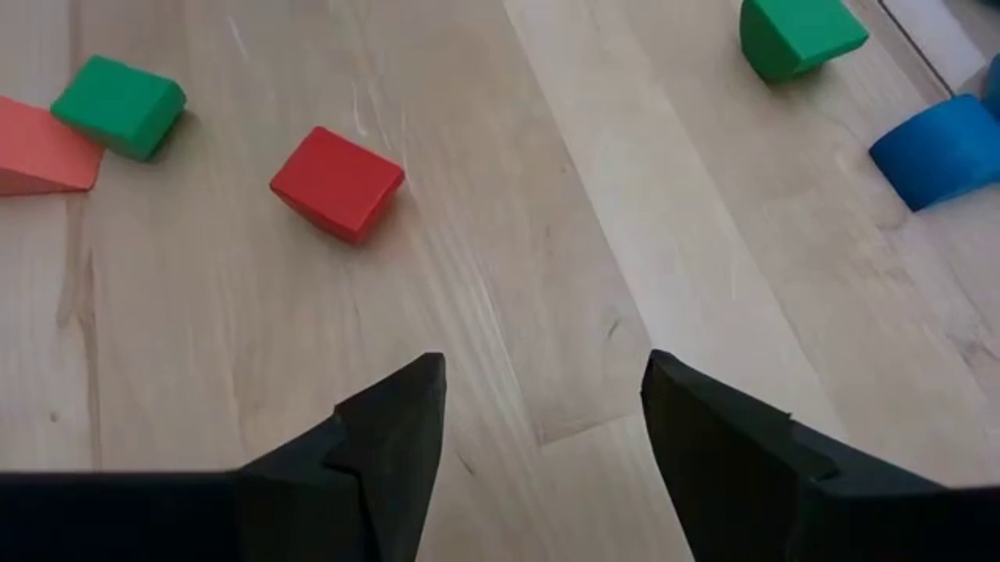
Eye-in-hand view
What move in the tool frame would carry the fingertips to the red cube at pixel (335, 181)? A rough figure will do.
Left by 0.07 m, up by 0.03 m, forward by 0.08 m.
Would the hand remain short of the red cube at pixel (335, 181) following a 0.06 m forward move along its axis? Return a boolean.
True
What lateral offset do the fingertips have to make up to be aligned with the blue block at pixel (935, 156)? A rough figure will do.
Right by 0.14 m.
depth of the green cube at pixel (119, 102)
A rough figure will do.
About 0.19 m.
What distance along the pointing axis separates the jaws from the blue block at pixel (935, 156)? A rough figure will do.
About 0.08 m.
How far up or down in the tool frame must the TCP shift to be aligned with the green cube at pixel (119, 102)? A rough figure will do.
Up by 0.05 m.
